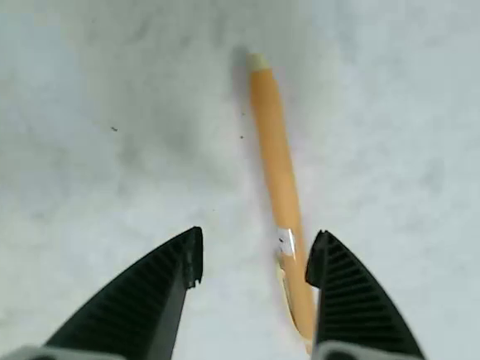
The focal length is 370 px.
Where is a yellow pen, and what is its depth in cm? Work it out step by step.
Pixel: (273, 158)
Edges: (271, 204), (298, 200)
Size in pixels = sqrt((298 - 271)**2 + (204 - 200)**2) = 27 px
True size ~ 1.2 cm
Distance = focal length * true size / size in pixels = 370 * 1.2 / 27 = 16.4 cm
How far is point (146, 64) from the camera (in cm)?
14.7
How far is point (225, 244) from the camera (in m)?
0.178
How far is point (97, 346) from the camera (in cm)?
8.4
